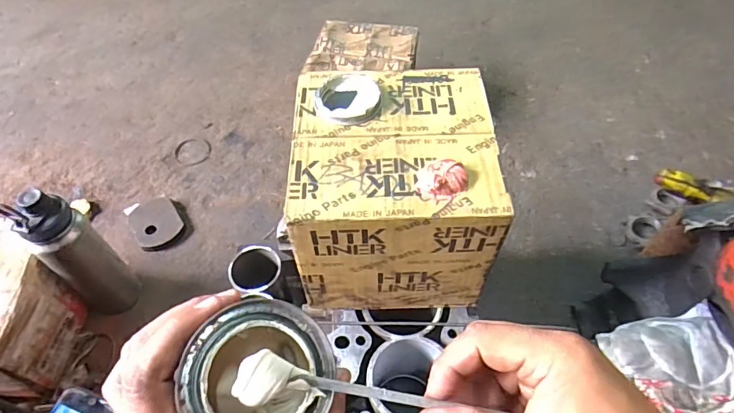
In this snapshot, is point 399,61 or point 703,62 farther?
point 703,62

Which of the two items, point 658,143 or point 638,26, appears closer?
point 658,143

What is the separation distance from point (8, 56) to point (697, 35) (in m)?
1.799

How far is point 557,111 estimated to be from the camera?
105.9 centimetres

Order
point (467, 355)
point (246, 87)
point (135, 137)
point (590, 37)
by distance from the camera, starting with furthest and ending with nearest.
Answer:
point (590, 37) → point (246, 87) → point (135, 137) → point (467, 355)

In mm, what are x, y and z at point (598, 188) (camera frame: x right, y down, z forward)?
(462, -35, 929)

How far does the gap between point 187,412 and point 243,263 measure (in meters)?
0.508

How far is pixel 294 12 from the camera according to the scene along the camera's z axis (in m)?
1.324

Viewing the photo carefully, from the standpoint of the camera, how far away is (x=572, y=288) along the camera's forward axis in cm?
81.3

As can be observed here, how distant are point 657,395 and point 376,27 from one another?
0.797 metres

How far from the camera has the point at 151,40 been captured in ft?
4.064

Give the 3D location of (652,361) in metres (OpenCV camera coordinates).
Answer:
(0.315, 0.171, 0.513)

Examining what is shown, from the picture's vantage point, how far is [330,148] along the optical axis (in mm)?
408

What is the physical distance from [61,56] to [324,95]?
110.7cm

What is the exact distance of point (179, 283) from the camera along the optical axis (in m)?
0.834

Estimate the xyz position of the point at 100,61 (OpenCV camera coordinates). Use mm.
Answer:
(-689, -374, 1201)

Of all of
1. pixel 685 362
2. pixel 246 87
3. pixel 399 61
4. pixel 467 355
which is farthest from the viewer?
pixel 246 87

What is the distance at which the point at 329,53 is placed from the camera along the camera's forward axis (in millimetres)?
917

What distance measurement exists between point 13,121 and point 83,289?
2.003 feet

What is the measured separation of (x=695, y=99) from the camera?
1.092 metres

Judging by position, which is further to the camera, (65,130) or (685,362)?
(65,130)

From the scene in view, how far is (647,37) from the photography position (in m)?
1.268

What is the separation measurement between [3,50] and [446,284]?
4.445ft
